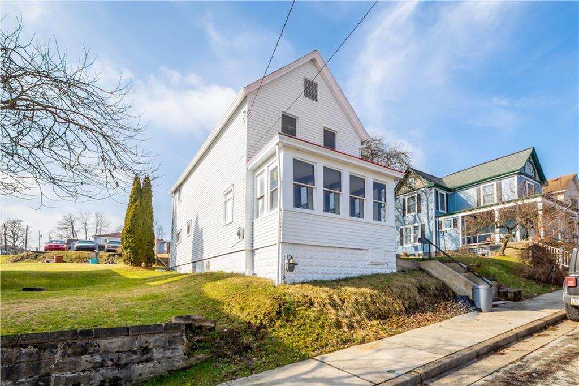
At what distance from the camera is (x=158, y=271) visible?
731 inches

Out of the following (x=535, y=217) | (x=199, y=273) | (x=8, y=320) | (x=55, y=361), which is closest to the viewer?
(x=55, y=361)

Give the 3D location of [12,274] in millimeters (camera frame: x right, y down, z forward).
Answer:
(-12366, 3650, 14742)

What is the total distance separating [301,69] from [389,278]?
29.4 ft

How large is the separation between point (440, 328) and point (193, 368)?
17.9ft

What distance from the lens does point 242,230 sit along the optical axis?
10992 millimetres

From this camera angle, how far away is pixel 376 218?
37.2 ft

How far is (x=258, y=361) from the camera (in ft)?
18.5

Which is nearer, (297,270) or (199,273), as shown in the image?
(297,270)

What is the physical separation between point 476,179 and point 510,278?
1452 cm

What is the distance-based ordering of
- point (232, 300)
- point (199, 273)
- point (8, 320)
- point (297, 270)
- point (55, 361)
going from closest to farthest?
point (55, 361) → point (8, 320) → point (232, 300) → point (297, 270) → point (199, 273)

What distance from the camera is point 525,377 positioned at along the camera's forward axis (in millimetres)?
4730

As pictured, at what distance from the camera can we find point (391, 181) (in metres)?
11.9

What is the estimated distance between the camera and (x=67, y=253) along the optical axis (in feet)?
94.9

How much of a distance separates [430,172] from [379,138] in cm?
724

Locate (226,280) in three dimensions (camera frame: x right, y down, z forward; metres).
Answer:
(-1.88, 2.60, 9.84)

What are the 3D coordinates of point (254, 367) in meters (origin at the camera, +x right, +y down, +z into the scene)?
(-0.59, 2.89, 5.48)

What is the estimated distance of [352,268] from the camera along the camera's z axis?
10273 millimetres

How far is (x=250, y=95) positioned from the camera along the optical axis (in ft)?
39.1

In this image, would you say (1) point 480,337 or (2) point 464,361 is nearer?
(2) point 464,361

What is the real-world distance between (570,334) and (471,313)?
94.7 inches

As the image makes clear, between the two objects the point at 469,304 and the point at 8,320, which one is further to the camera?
the point at 469,304

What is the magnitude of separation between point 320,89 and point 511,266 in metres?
12.1
